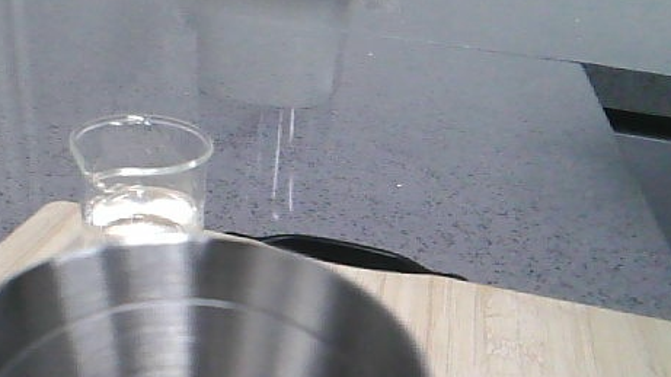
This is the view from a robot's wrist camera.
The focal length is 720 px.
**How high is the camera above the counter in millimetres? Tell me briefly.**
The lens's height over the counter is 178 millimeters.

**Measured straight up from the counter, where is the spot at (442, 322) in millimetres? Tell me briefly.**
Measured up from the counter, the spot at (442, 322) is at 19 millimeters.

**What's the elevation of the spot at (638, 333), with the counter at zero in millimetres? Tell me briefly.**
The spot at (638, 333) is 19 millimeters above the counter.

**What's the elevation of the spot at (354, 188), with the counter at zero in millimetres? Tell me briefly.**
Relative to the counter, the height of the spot at (354, 188) is 0 millimeters.

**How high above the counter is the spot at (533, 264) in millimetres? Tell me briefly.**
Relative to the counter, the height of the spot at (533, 264) is 0 millimeters.

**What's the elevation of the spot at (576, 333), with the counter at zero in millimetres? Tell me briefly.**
Measured up from the counter, the spot at (576, 333) is at 19 millimeters.

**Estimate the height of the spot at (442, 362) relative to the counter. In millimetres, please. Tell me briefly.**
The spot at (442, 362) is 19 millimeters above the counter.

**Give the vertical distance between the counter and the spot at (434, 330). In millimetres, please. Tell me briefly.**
Measured up from the counter, the spot at (434, 330) is at 18 millimeters.

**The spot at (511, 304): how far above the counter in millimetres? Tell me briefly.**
The spot at (511, 304) is 19 millimeters above the counter.

